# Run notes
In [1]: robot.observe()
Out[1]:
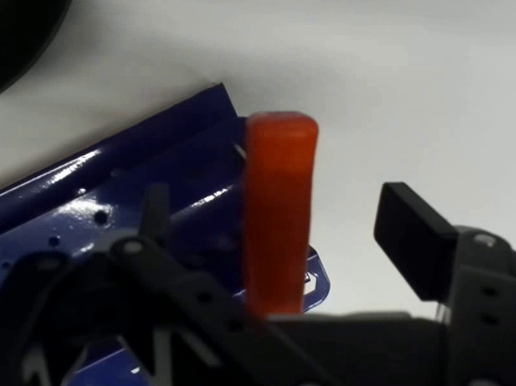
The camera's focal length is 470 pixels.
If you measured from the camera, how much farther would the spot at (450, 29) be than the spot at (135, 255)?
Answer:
16.7 cm.
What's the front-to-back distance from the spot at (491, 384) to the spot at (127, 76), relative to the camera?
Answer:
18.0 cm.
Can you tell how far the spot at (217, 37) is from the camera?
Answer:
25.8 cm.
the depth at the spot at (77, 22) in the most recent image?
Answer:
24.3 cm.
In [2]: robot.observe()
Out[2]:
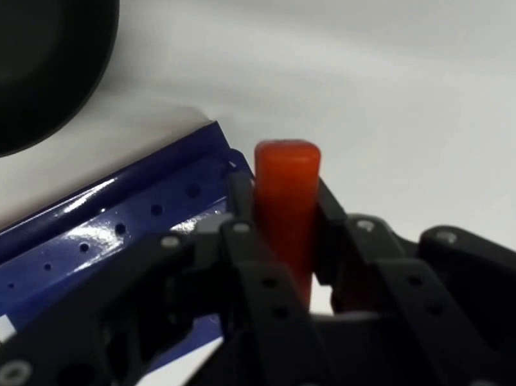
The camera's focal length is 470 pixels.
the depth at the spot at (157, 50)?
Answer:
30.7 cm.
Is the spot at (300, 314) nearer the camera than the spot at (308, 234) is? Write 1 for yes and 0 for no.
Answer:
1
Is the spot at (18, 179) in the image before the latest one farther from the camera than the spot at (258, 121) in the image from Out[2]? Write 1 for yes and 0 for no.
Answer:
0
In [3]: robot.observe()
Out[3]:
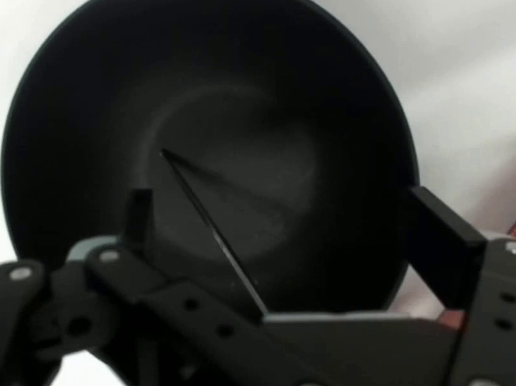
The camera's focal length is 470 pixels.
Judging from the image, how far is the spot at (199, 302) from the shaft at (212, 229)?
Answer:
15.8 cm.
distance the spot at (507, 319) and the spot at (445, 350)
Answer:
1.7 cm.
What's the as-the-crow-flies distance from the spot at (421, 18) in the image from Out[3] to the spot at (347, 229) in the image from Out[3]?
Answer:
9.6 cm.
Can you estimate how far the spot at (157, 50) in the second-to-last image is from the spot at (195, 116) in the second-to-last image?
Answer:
4.9 cm.
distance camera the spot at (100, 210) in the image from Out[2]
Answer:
28.9 cm.
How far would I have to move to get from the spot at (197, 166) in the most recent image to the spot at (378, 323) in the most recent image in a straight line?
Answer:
16.6 cm.
